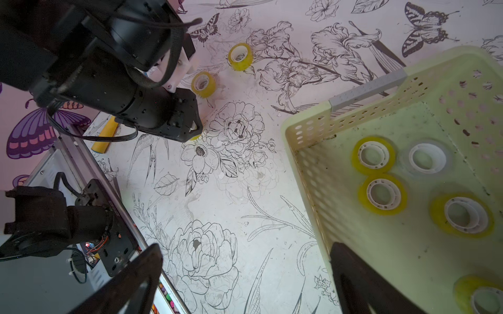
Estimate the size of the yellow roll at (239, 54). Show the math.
Physical span: about 5.2 cm
Endpoints: (235, 45), (246, 68)
Span in pixels = sqrt((246 - 235)^2 + (68 - 45)^2) = 25 px
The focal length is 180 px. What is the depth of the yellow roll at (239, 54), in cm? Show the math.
Depth = focal length * physical span / span in pixels = 180 * 5.2 / 25 = 37.4 cm
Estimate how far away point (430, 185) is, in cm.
22.3
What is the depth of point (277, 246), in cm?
26.1
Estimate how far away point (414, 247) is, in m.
0.213
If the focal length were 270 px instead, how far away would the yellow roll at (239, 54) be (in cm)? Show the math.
Depth = focal length * physical span / span in pixels = 270 * 5.2 / 25 = 56.2 cm
